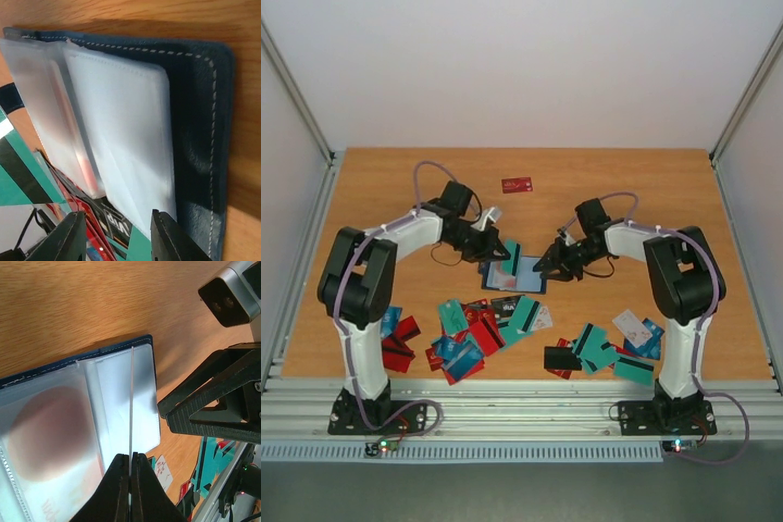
i need the depth for the open card holder at [197, 129]
A: 16.0 cm
B: 7.8 cm
B
Guess how far the spot at [178, 222] is from the lens.
A: 24.5 cm
B: 118.1 cm
C: 53.8 cm
D: 11.2 cm
D
In terms of depth, which comes first from the camera: the spot at [76, 175] or the spot at [103, 156]?
A: the spot at [76, 175]
B: the spot at [103, 156]
B
